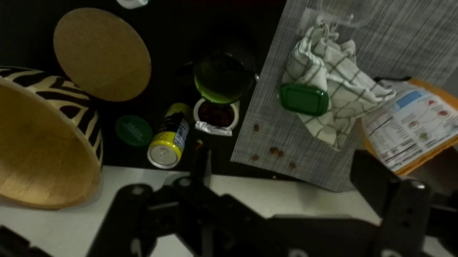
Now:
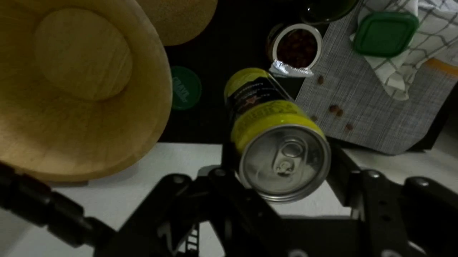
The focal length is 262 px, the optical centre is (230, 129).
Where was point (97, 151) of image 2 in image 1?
[64, 186]
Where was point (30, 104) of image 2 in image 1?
[21, 147]
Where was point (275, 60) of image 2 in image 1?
[198, 121]
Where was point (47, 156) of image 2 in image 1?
[31, 188]
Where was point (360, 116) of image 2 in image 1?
[302, 157]
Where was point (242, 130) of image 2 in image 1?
moved
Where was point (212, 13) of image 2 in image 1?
[148, 77]
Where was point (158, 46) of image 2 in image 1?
[78, 132]
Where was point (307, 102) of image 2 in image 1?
[248, 144]
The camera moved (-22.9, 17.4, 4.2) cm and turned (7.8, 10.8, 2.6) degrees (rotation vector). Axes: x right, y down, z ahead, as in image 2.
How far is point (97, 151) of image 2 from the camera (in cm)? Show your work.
In image 1: (64, 186)
Lens distortion: small
Corrected for the turn = (64, 186) rotated by (-7.8, -10.8, -2.6) degrees = (-22, 248)
Shift in x = -22 - 97 = -119 px
Pixels from centre = -22 - 230 = -252 px
Depth = (focal length * move right - pixels from centre * move ahead) / shift = (262 * (-22.9) - (-252) * 4.2) / (-119) = (-5999.8 - (-1058.4)) / (-119) = -4941.4 / (-119) = 41.5 cm
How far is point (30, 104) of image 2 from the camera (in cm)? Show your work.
In image 1: (21, 147)
Lens distortion: small
Corrected for the turn = (21, 147) rotated by (-7.8, -10.8, -2.6) degrees = (-80, 204)
Shift in x = -80 - 30 = -110 px
Pixels from centre = -80 - 230 = -310 px
Depth = (focal length * move right - pixels from centre * move ahead) / shift = (262 * (-22.9) - (-310) * 4.2) / (-110) = (-5999.8 - (-1302)) / (-110) = -4697.8 / (-110) = 42.7 cm
